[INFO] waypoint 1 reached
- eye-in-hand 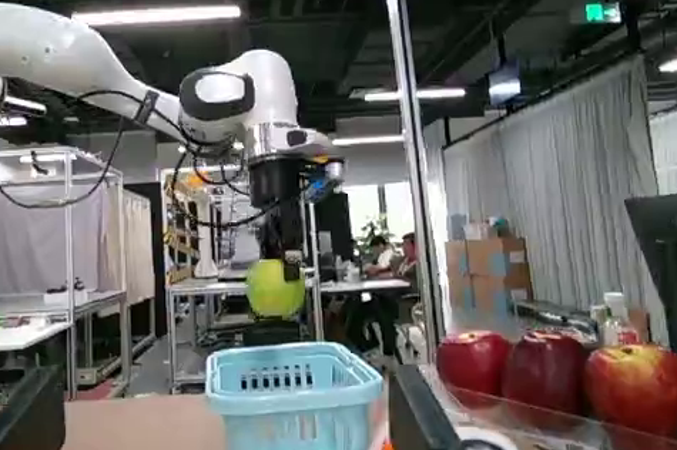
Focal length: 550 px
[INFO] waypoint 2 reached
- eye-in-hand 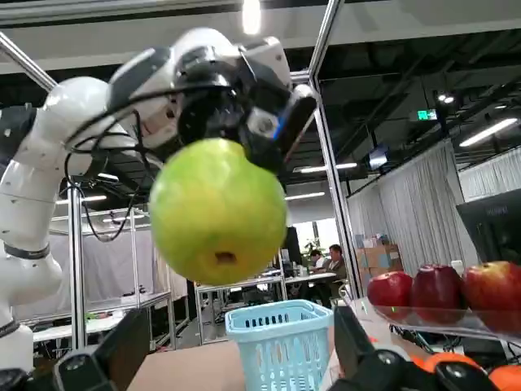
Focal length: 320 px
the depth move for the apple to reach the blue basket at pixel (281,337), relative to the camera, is farther
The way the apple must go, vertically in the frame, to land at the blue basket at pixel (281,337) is down.
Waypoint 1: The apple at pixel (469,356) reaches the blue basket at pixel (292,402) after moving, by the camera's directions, 16.7 centimeters to the left, 8.9 centimeters down and 10.6 centimeters forward.
